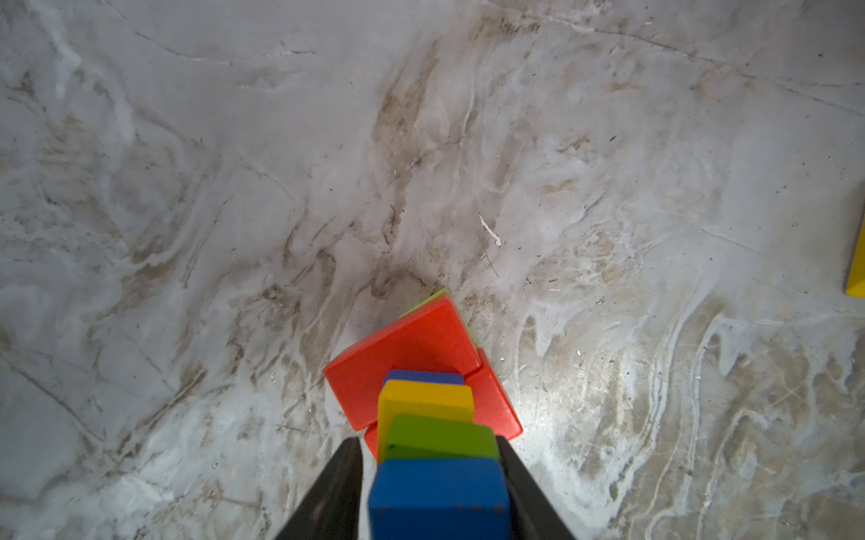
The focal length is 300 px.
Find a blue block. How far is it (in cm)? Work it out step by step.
Location: (434, 499)
Edge pixels: (368, 498), (508, 498)
Size in the image = 508 - 368 = 140 px
Actual size ≈ 3.0 cm
Distance from the camera = focal length × actual size / size in the image = 300 × 3.0 / 140 = 6.4 cm
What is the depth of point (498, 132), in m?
0.157
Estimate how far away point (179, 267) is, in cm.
17.5
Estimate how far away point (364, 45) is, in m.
0.159
